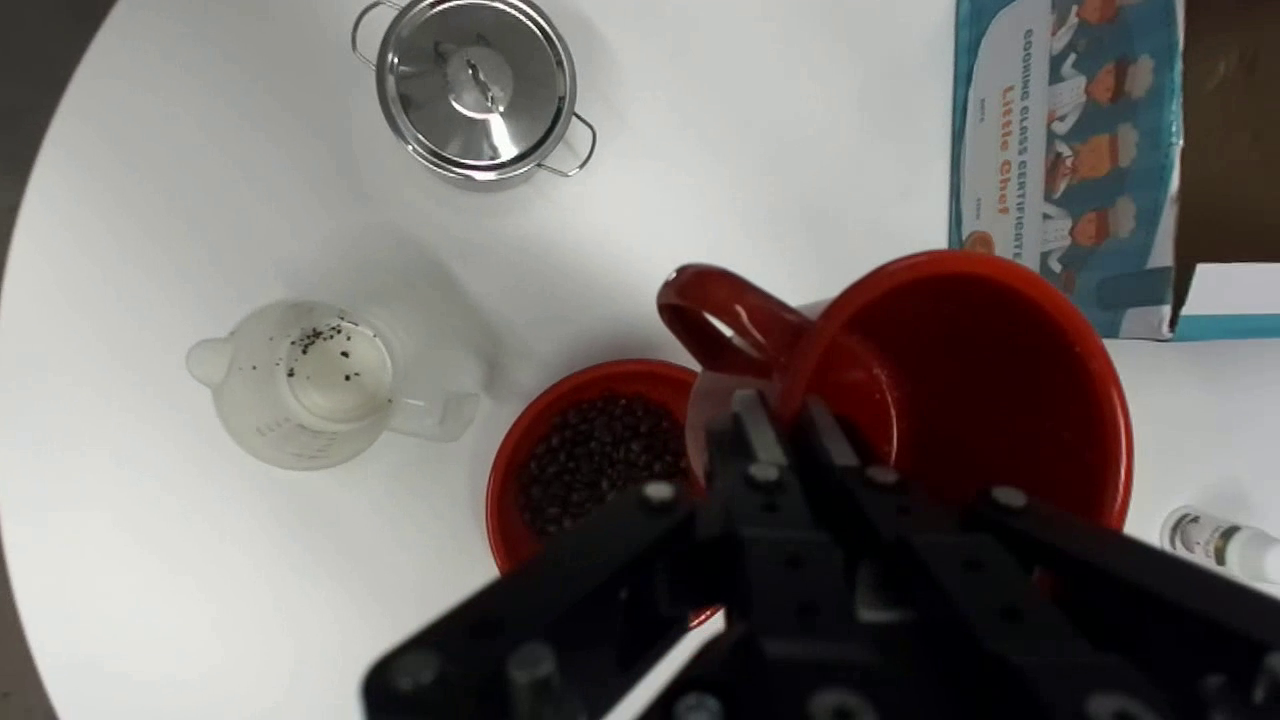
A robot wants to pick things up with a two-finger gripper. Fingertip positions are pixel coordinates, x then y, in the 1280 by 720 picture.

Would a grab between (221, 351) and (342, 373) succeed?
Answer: No

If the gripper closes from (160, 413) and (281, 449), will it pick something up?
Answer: No

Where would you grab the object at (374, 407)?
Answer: [[232, 319], [340, 471]]

